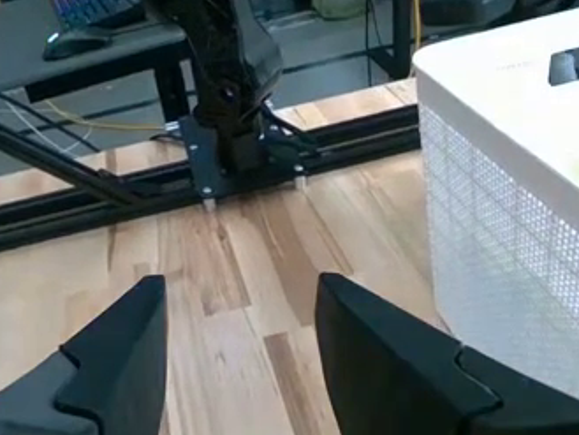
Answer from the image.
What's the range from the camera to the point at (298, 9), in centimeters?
roughly 358.2 cm

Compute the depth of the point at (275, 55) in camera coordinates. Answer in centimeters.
roughly 61.4 cm

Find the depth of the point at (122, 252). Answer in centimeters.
roughly 59.6 cm

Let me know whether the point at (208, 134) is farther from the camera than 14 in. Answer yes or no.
yes

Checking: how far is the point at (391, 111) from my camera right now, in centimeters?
roughly 75.7 cm

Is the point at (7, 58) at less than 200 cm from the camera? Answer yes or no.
yes

